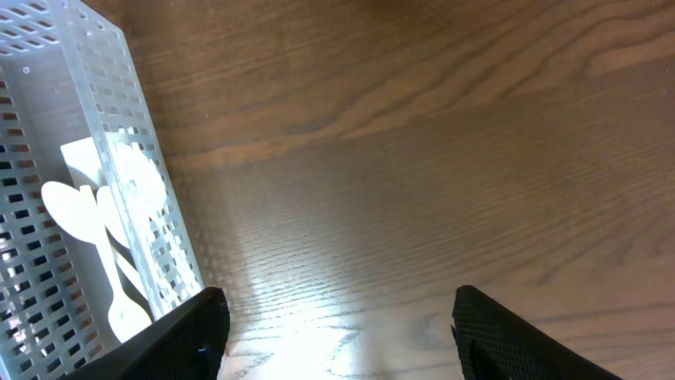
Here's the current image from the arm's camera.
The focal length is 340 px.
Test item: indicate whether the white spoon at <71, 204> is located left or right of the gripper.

Left

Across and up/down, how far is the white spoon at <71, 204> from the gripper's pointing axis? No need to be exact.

Left: 23 cm, down: 6 cm

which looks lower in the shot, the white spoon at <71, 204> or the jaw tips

The jaw tips

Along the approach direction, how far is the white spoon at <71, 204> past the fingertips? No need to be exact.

19 cm

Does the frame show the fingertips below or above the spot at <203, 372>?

Above

